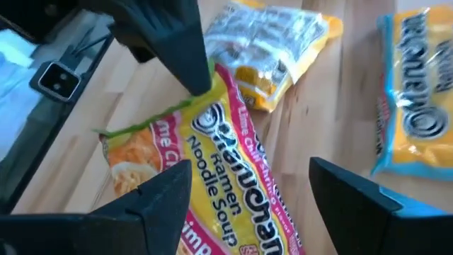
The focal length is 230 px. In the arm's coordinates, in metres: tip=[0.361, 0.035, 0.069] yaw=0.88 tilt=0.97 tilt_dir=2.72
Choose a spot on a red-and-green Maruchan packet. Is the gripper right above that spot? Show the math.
Red-and-green Maruchan packet: at (226, 170)
Going straight down, the gripper lands at: (264, 180)
Gap right in the picture ≈ -0.020 m
Gap up in the picture ≈ 0.007 m
Picture right, in the arm's axes = (cos(yaw), sin(yaw)) = (cos(0.88), sin(0.88)) = (0.637, 0.771)
Picture up, in the arm's axes = (-sin(yaw), cos(yaw)) = (-0.771, 0.637)
Move = gap right × picture right + gap up × picture up = -0.020 × (0.637, 0.771) + 0.007 × (-0.771, 0.637) = (-0.018, -0.011) m
Target = tip + move = (0.361, 0.035) + (-0.018, -0.011) = (0.343, 0.024) m
Distance to move = √((-0.018)² + (-0.011)²) = 0.021 m
Lined up (within 0.02 m)? 0.021 ≥ 0.02, so no
